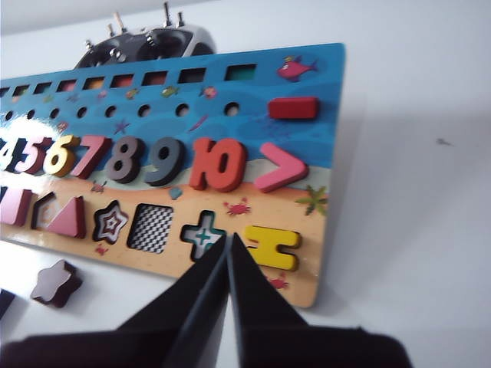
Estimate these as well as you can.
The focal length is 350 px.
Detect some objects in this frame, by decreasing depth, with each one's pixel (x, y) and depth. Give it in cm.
red number block: [34, 150], 32.5 cm
pink triangle block: [14, 204], 30.4 cm
yellow number block: [59, 160], 30.2 cm
red number block: [97, 146], 29.2 cm
wooden puzzle board: [144, 165], 27.2 cm
pink triangle block: [70, 221], 27.2 cm
brown star block: [56, 284], 25.2 cm
red number block: [221, 165], 24.2 cm
red rectangular block: [300, 107], 23.2 cm
pink arrow-shaped block: [291, 169], 21.8 cm
yellow number block: [268, 253], 20.5 cm

